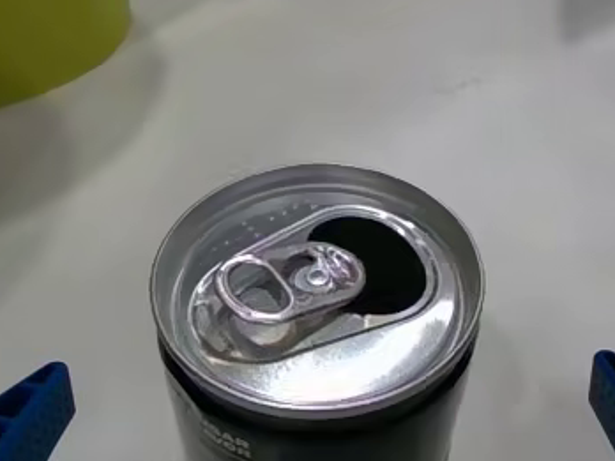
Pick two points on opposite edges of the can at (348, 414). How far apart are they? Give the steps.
Real size ≈ 4.6 cm
Opposite edges: (166, 377), (450, 436)
Size in the image = √((450 − 166)² + (436 − 377)²) = 290 px
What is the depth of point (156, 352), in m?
0.221
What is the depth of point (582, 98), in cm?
33.7
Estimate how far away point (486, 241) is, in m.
0.261
